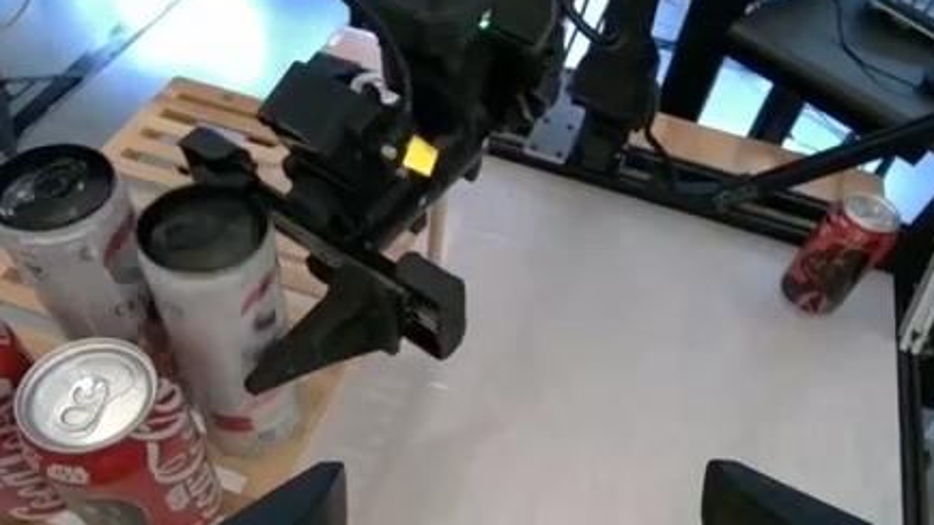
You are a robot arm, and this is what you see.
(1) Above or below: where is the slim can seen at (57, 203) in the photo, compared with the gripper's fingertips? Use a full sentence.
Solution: The slim can seen at (57, 203) appears above the gripper's fingertips in the photo.
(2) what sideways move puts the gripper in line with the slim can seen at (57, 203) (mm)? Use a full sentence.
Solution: Seen from the wrist camera, the slim can seen at (57, 203) is offset from the fingertips by 179 millimeters left.
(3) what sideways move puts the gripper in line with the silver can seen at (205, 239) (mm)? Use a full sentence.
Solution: Seen from the wrist camera, the silver can seen at (205, 239) is offset from the fingertips by 117 millimeters left.
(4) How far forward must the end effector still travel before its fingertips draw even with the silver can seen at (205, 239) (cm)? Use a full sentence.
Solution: The forward distance from the fingertips along the gripper's pointing direction to the silver can seen at (205, 239) is 20.0 centimeters.
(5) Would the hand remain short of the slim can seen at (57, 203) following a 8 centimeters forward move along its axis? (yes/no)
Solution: Yes.
